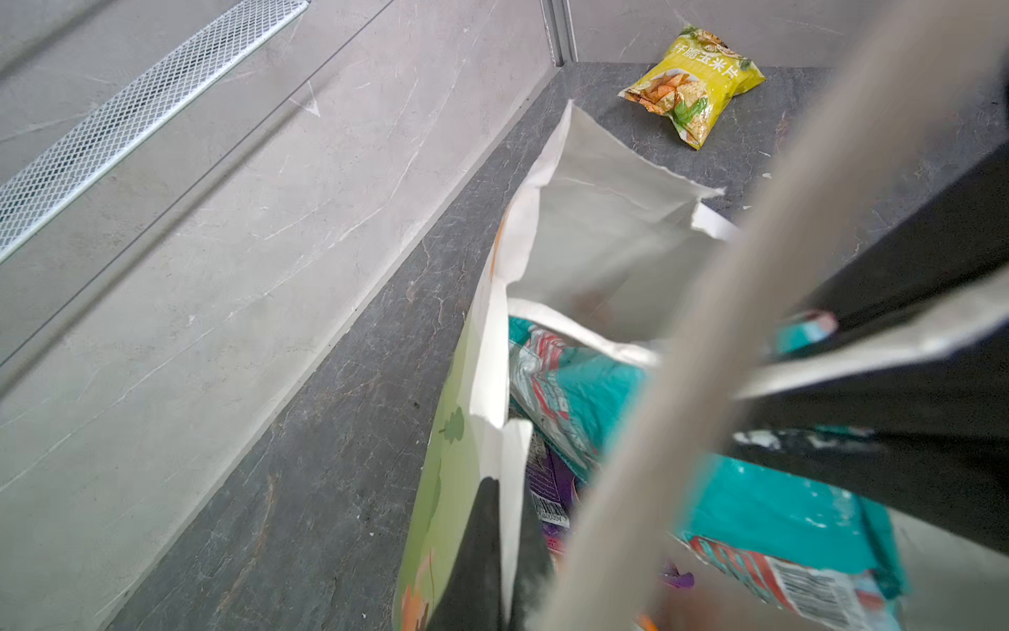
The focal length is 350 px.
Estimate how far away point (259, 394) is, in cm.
47.1
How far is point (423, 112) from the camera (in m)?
0.516
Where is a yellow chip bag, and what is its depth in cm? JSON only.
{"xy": [688, 88], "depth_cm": 43.6}
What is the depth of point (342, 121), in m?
0.438
